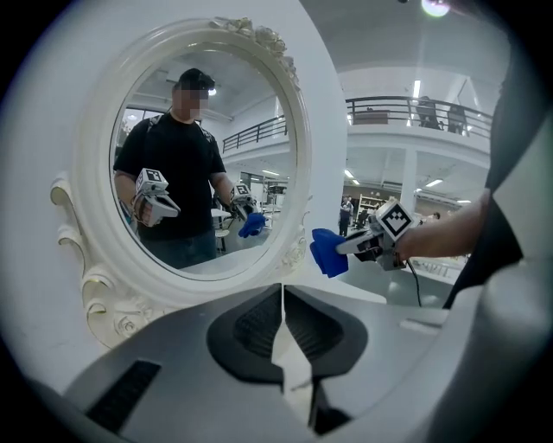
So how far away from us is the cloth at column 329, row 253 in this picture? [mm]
Its depth is about 327 mm.
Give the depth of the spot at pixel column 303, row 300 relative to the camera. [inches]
The camera is 3.0 in from the spot at pixel column 303, row 300.
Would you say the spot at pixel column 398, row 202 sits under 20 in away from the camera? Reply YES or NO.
YES.
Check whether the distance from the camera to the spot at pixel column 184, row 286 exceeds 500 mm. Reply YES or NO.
NO.
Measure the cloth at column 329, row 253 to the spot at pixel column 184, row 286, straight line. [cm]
Looks like 33.7 cm.
